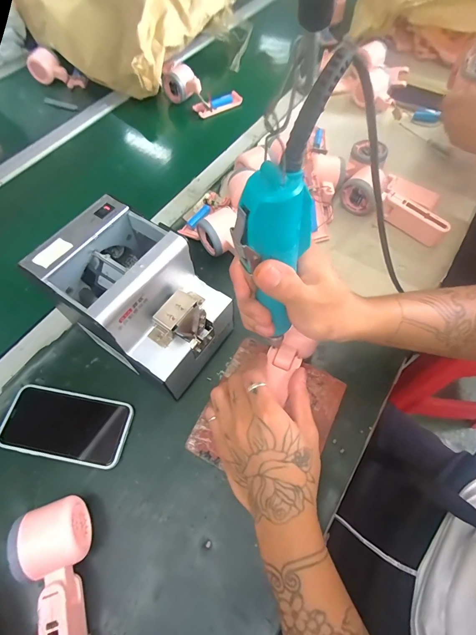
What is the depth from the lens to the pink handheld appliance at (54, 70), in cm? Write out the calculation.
Edges: (33, 50), (84, 88)
True size across the line of sight ≈ 15.1 cm
Apparent size = √((84 − 33)² + (88 − 50)²) = 64 px
Focal length ≈ 320 px
Distance = focal length × true size / apparent size = 320 × 15.1 / 64 = 75.5 cm
